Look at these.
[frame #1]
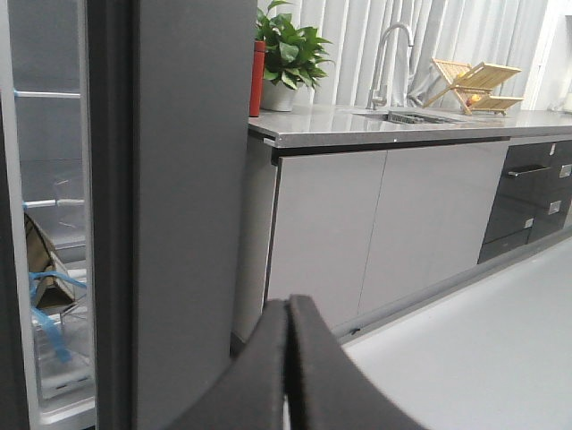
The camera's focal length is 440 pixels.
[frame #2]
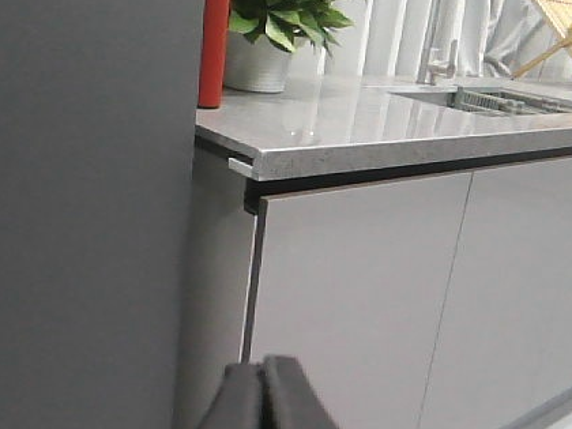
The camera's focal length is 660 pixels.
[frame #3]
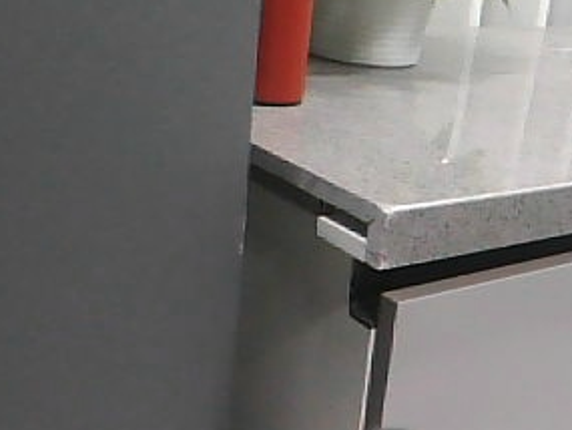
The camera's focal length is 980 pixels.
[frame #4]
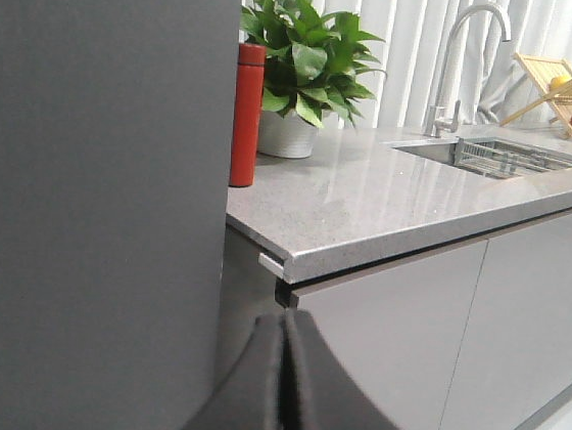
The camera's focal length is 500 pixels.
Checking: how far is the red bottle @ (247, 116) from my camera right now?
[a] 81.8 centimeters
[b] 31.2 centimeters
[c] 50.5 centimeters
[a]
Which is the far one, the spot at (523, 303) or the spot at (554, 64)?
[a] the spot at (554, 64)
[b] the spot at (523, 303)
[a]
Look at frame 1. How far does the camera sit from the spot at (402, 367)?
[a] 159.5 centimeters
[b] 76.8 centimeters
[a]
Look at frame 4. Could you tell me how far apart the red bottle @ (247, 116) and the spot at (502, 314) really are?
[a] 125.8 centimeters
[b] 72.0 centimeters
[b]
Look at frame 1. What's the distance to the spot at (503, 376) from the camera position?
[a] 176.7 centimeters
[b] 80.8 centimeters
[a]
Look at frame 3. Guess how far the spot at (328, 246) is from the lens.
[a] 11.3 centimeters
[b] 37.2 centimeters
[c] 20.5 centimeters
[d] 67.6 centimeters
[d]
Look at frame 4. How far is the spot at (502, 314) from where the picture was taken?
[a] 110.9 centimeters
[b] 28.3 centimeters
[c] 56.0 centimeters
[a]
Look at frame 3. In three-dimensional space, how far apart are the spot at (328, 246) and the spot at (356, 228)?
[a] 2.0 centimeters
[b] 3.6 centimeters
[b]
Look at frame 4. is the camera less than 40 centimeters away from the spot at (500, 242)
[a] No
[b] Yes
[a]
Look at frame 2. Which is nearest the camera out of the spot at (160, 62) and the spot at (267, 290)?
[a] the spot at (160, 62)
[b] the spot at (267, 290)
[a]
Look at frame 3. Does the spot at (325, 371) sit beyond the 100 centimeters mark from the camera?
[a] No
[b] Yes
[a]
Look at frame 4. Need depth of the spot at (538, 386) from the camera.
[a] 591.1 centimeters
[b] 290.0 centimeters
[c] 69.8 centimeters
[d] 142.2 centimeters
[d]
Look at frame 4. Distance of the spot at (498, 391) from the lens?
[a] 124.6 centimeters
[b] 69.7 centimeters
[a]
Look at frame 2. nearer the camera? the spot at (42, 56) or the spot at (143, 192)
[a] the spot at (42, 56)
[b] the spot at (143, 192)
[a]
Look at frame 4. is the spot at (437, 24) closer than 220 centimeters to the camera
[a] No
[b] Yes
[b]
